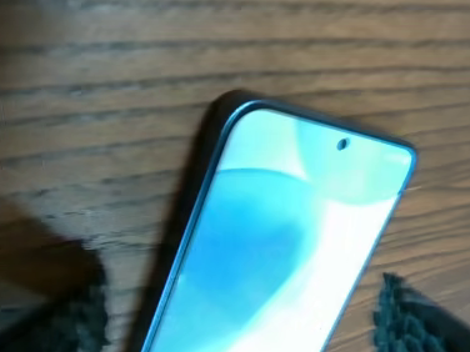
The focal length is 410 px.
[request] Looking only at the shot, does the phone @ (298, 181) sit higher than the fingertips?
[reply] yes
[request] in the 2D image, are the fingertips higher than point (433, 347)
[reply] yes
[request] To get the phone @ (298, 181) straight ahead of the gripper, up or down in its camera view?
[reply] up
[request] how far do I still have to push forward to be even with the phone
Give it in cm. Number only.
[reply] 2.0
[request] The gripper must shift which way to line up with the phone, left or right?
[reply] right
